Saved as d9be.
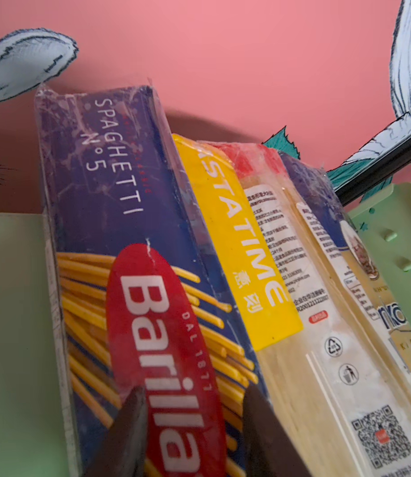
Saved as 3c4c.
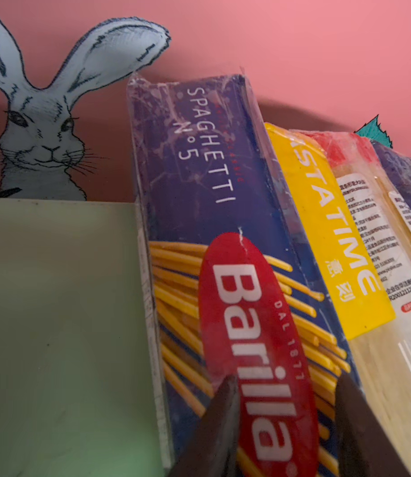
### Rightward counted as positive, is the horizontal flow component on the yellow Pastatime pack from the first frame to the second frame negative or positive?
Positive

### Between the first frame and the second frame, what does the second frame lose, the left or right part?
Right

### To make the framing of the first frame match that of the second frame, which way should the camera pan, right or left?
Left

